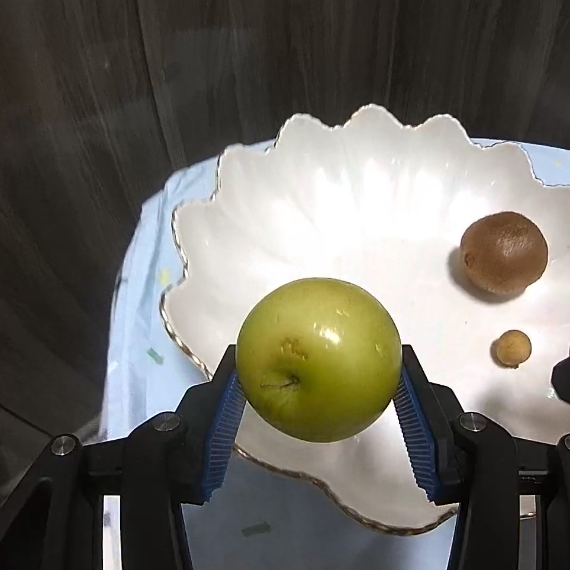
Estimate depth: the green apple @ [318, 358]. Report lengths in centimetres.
Looks like 8.3 centimetres.
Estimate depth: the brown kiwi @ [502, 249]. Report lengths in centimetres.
Looks like 20.8 centimetres.
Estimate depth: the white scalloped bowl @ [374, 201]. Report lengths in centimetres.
Looks like 28.1 centimetres.
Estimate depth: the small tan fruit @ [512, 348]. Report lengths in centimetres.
Looks like 18.9 centimetres.
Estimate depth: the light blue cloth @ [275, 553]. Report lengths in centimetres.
Looks like 13.4 centimetres.
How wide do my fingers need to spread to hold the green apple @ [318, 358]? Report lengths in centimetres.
Maybe 4.4 centimetres.
